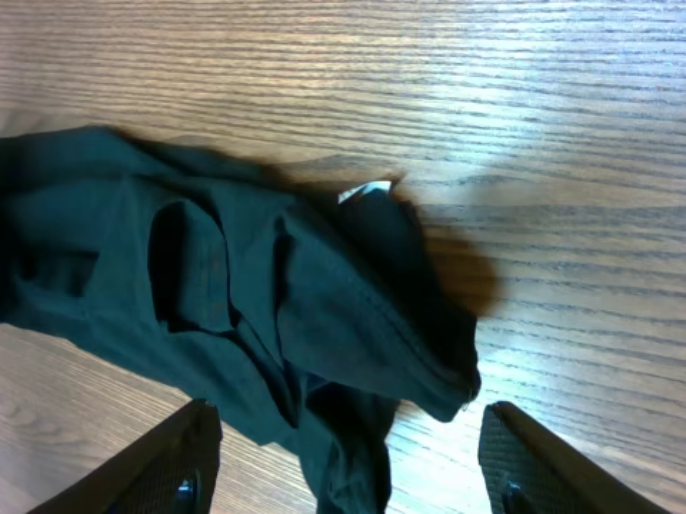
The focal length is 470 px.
[request] How far forward until the jaws are level with the black fabric at column 217, row 271, in centimeters? Digits only.
[reply] 12.9
[request] Please say if the black fabric at column 217, row 271 is on the left or right of the tool.
[reply] left
